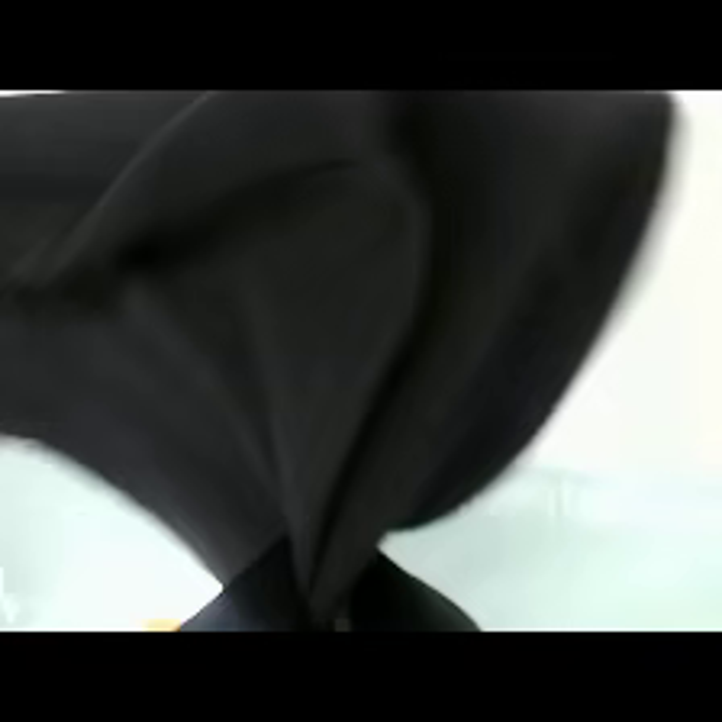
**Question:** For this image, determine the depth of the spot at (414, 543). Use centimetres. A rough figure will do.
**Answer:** 34cm

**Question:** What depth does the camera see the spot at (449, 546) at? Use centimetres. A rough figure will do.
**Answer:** 33cm

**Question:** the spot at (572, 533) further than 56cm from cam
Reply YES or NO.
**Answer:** NO

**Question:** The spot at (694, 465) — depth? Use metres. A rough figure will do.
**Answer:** 0.27m

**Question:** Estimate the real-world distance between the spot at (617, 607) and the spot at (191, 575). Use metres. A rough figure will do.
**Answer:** 0.22m

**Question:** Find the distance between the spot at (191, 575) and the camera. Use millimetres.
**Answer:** 409mm

